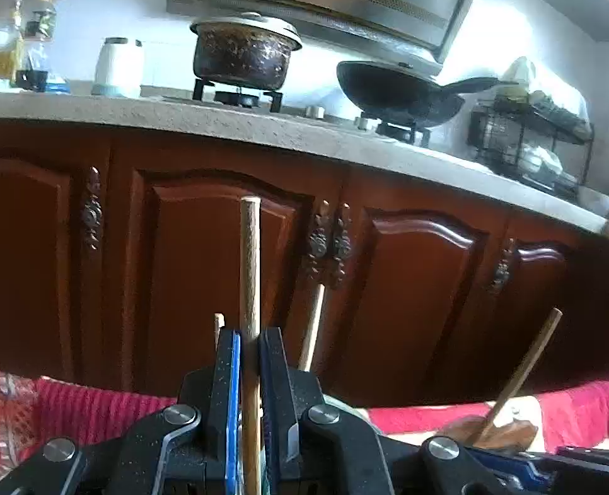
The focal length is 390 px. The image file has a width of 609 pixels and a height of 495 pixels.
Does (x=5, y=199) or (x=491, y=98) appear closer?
(x=5, y=199)

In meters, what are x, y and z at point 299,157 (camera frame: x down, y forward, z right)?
(-0.149, 0.635, -0.007)

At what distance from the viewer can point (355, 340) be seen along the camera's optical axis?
0.79 metres

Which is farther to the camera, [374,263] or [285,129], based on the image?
[374,263]

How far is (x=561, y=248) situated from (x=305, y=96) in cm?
85.9

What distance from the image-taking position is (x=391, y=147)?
0.64 meters

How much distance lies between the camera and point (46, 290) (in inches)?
24.53

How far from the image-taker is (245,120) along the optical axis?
0.58 m

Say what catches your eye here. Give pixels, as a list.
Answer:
- wooden handle [250, 277]

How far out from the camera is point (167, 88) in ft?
3.40

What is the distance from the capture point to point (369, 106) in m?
0.89

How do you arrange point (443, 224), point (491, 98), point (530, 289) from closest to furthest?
1. point (443, 224)
2. point (530, 289)
3. point (491, 98)

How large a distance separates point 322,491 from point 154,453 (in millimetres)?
35

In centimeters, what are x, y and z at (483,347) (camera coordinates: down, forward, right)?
(24.6, 88.3, 45.8)

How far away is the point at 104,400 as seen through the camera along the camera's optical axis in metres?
0.27

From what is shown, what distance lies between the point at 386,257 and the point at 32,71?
0.86 meters

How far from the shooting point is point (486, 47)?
3.880 feet

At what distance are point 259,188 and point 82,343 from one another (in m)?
0.48
